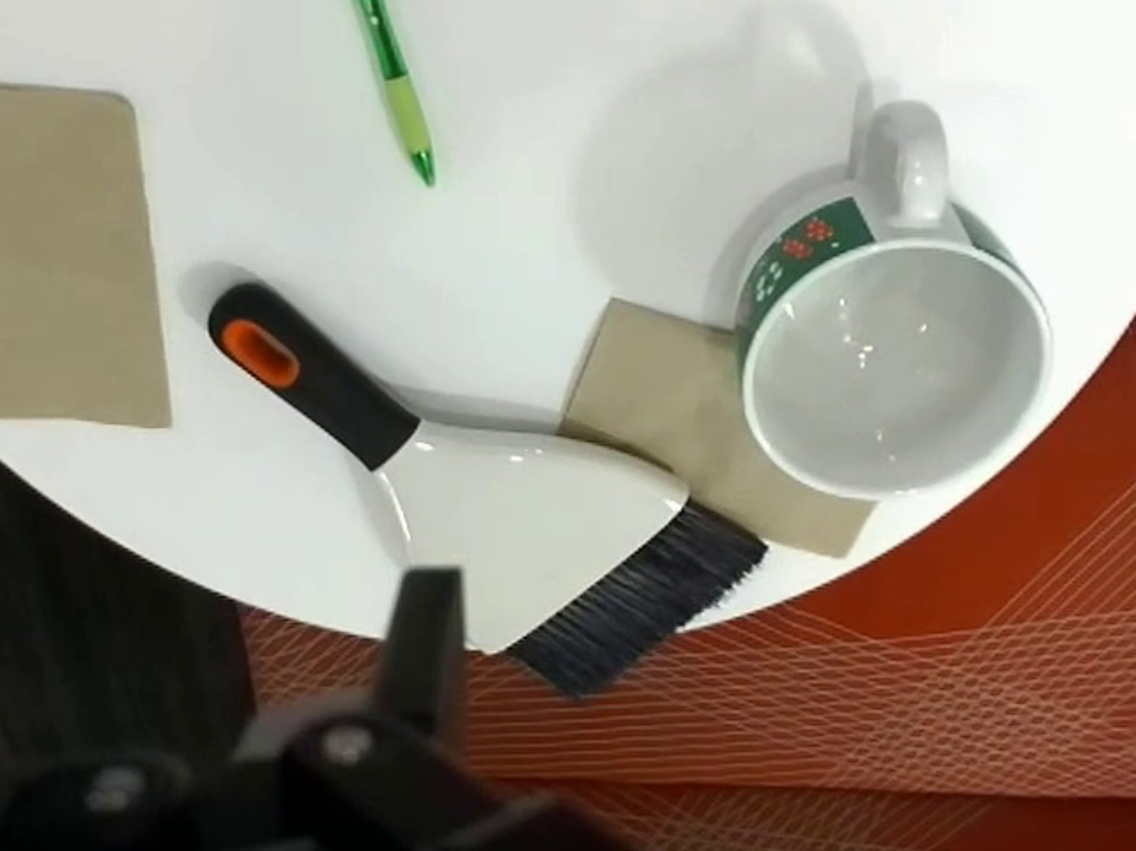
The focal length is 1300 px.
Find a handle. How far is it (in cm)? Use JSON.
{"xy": [268, 338], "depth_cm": 56.3}
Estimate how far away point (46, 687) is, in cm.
179.3
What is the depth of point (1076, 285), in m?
0.576
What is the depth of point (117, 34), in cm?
50.7
